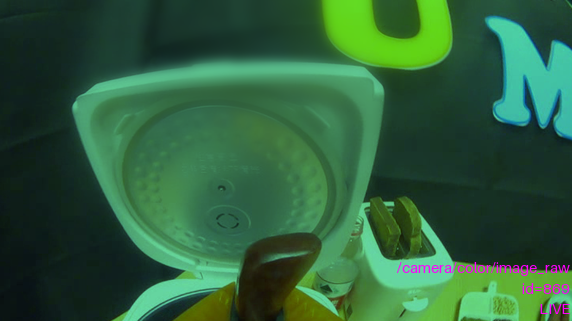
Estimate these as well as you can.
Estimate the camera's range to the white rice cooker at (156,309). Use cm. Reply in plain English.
Roughly 18.0 centimetres.

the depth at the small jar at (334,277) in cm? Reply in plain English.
Approximately 27.7 centimetres.

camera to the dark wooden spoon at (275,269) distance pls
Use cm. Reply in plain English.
Approximately 8.0 centimetres.

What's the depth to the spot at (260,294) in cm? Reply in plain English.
Approximately 8.4 centimetres.

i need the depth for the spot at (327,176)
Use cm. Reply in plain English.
The spot at (327,176) sits about 17.1 centimetres away.

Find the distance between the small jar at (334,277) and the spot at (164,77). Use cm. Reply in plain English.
Looks like 29.4 centimetres.

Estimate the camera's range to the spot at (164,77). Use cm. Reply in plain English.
The spot at (164,77) sits about 13.7 centimetres away.

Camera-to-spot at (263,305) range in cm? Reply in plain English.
I'd say 8.7 centimetres.

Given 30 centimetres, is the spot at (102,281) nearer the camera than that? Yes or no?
No

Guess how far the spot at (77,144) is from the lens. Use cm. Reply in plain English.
That's 56.1 centimetres.

